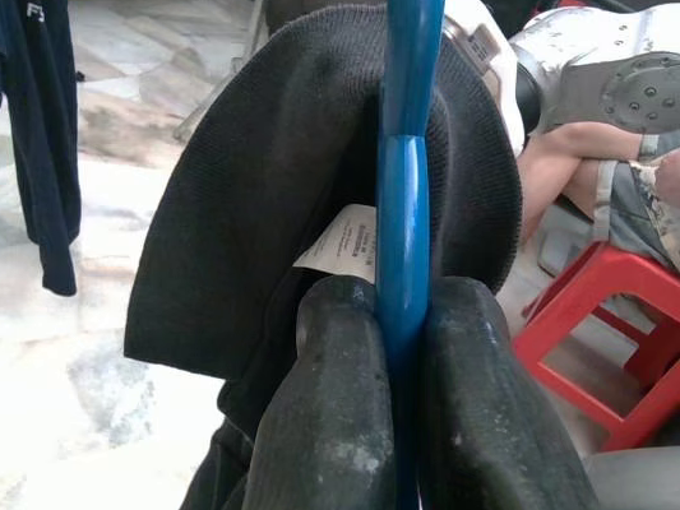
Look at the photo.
Along the viewing direction, how far away is pixel (570, 91)?
(1) 28 cm
(2) 20 cm
Answer: 1
What's the camera depth reading for pixel (435, 311)?
(1) 28 cm
(2) 50 cm
(3) 8 cm
(4) 15 cm
Answer: 3
please estimate depth for pixel (444, 287)
(1) 9 cm
(2) 18 cm
Answer: 1
distance camera pixel (32, 68)
(1) 113 cm
(2) 74 cm
Answer: 2
distance from camera to pixel (37, 318)?
(1) 65 cm
(2) 152 cm
(3) 42 cm
(4) 99 cm
Answer: 4
How far is pixel (118, 450) from me, looking through this camera?
(1) 49 cm
(2) 150 cm
(3) 261 cm
(4) 86 cm
Answer: 4
